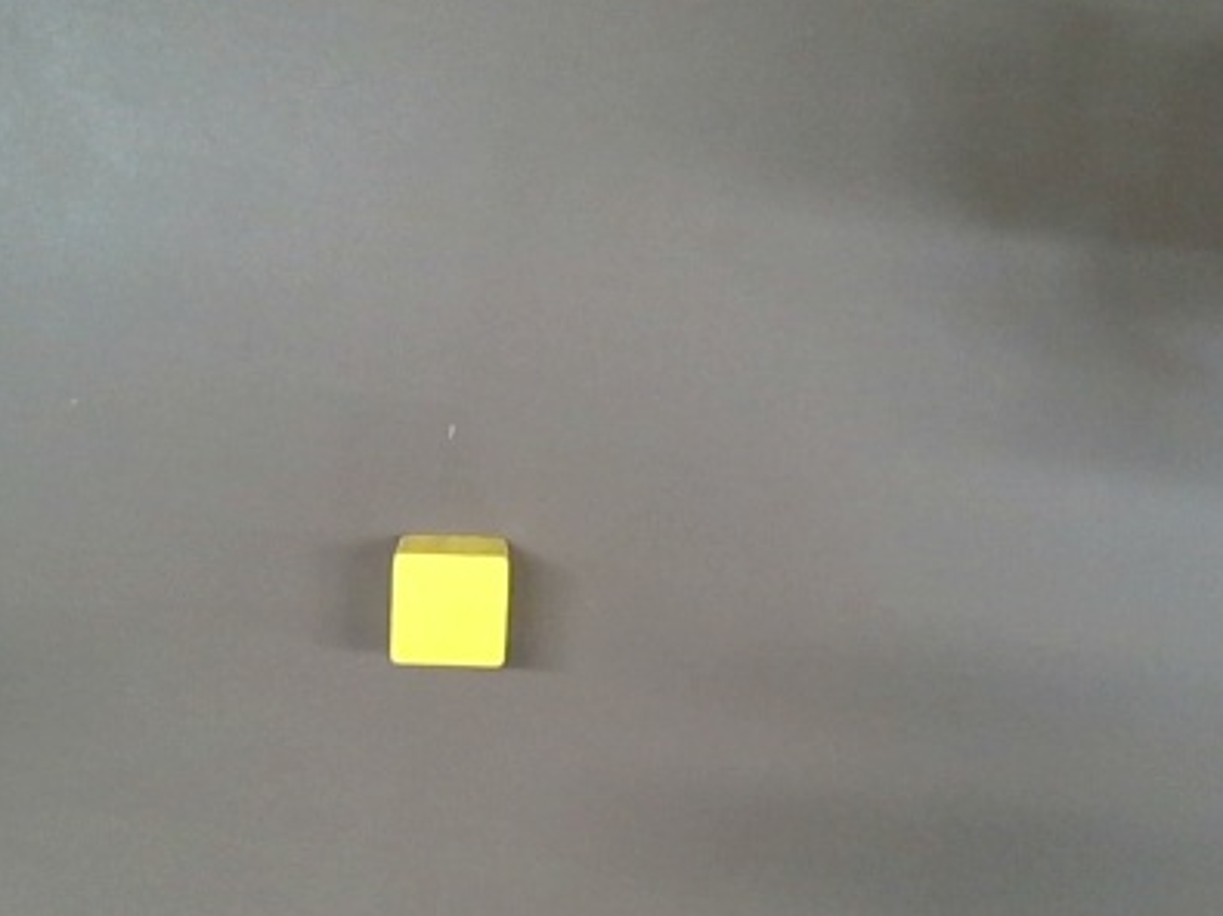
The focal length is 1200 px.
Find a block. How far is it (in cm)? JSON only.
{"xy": [450, 604], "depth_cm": 51.7}
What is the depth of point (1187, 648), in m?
0.572
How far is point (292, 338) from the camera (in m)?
0.543
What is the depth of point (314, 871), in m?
0.590
